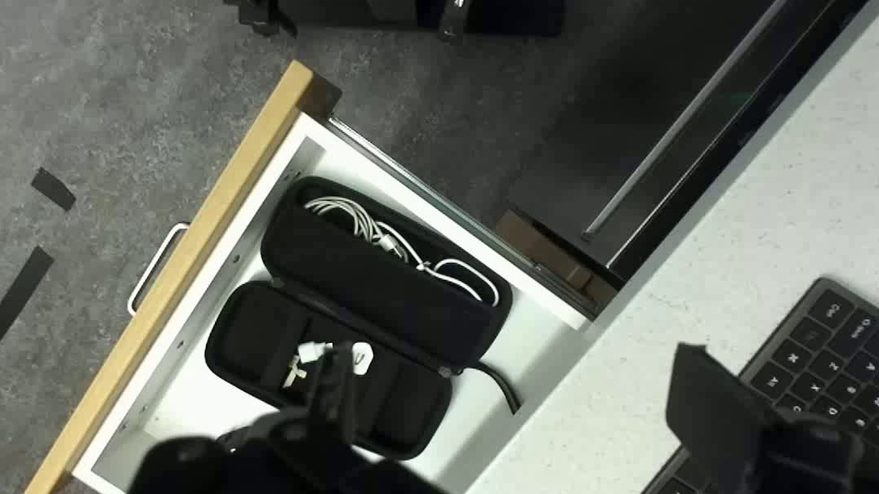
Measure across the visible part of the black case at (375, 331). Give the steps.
True size ≈ 19.4 cm
Edges: (271, 275), (454, 373)
Size in the image = √((454 - 271)² + (373 - 275)²) = 208 px
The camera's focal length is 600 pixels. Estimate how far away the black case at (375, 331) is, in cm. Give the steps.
Depth = focal length · true size / size in the image = 600 · 19.4 / 208 = 56.0 cm
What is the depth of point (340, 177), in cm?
55.1
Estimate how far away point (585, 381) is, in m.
0.50
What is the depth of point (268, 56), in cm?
123.3
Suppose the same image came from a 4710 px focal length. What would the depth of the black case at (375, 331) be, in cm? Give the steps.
Depth = focal length · true size / size in the image = 4710 · 19.4 / 208 = 439.3 cm
